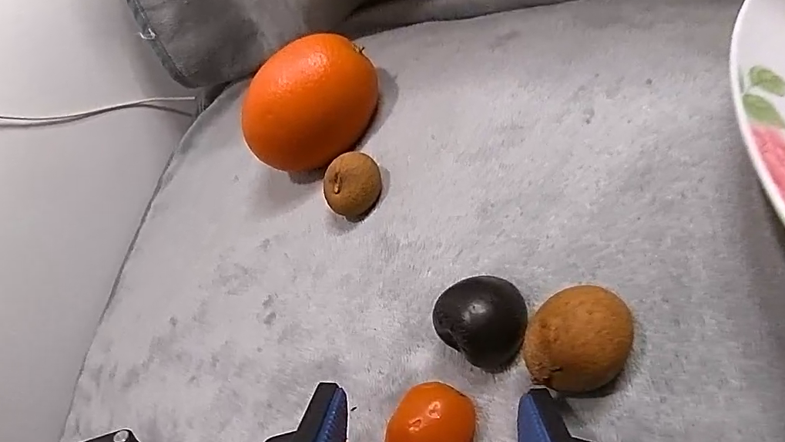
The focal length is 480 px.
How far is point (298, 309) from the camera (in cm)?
20.1
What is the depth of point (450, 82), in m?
0.210
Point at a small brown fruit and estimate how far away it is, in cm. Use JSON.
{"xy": [578, 339], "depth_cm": 10.6}
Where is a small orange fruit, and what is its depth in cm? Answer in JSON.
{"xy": [313, 95], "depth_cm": 20.1}
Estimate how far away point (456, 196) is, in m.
0.177
